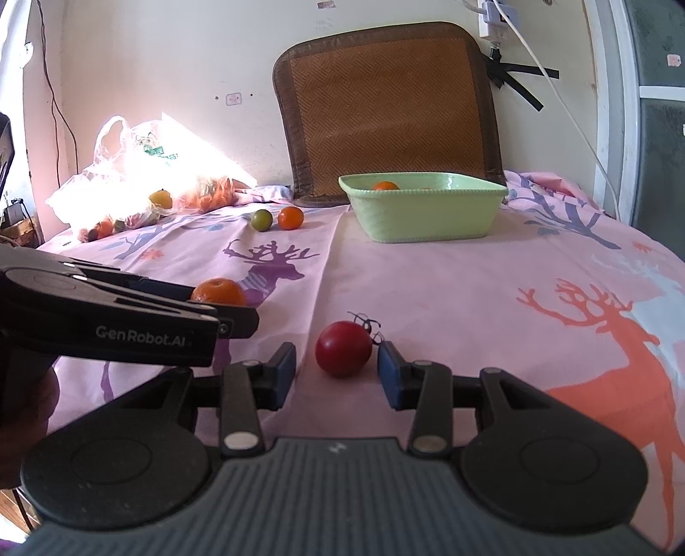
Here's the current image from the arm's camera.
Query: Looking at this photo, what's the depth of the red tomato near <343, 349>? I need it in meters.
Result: 0.146
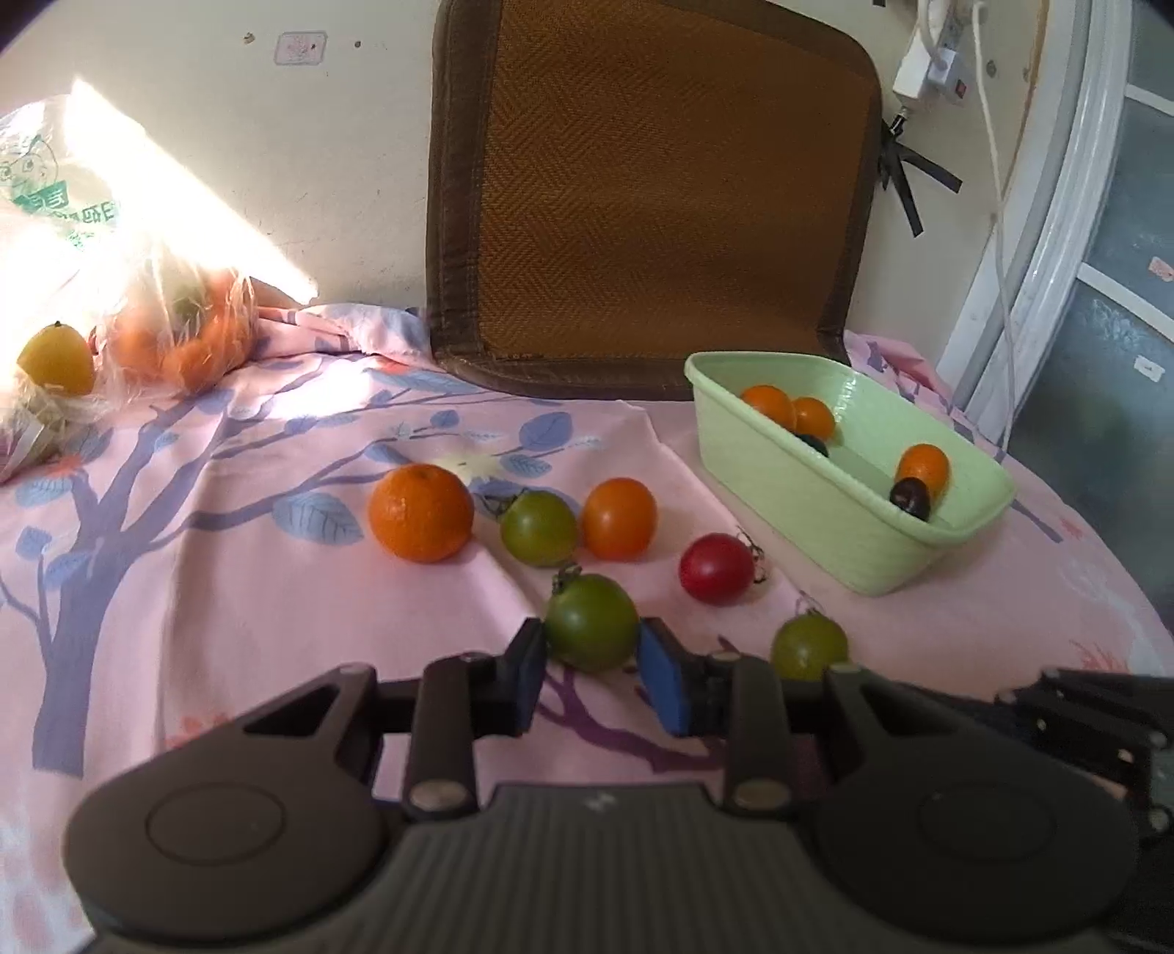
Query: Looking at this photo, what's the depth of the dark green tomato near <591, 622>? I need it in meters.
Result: 0.144
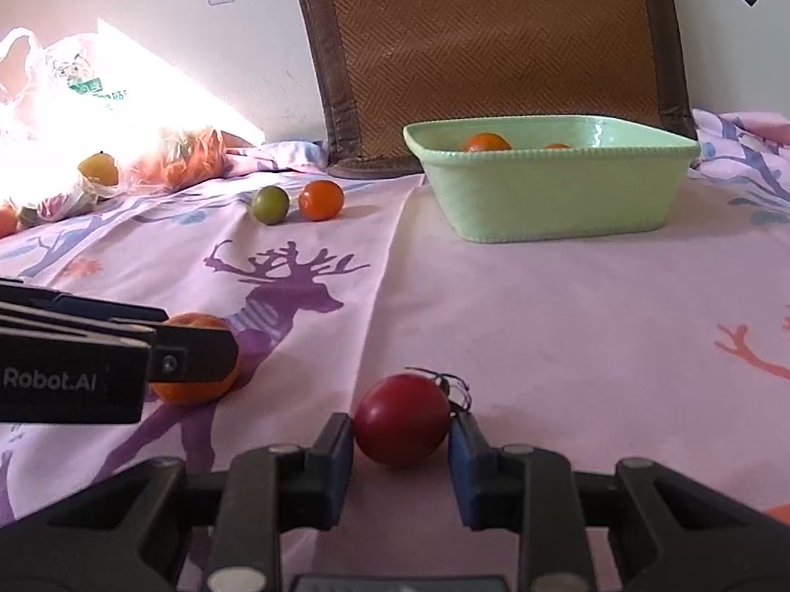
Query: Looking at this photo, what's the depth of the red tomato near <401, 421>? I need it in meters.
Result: 0.136
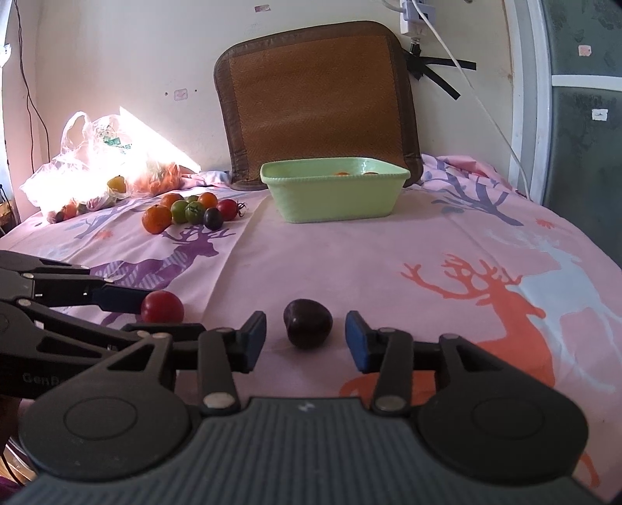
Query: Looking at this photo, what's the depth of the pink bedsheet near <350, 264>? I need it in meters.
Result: 0.232
